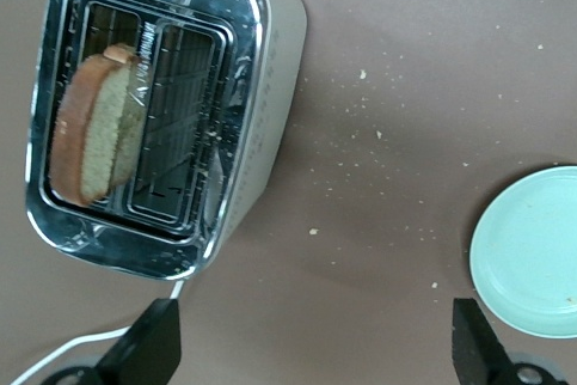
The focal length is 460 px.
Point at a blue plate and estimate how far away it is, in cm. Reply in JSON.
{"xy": [566, 248], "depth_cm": 50.3}
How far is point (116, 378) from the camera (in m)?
0.113
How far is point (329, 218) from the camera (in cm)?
52.2
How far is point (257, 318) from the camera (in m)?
0.558
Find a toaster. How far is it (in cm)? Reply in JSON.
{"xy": [214, 25], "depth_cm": 30.3}
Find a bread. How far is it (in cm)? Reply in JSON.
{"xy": [99, 118], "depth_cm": 28.6}
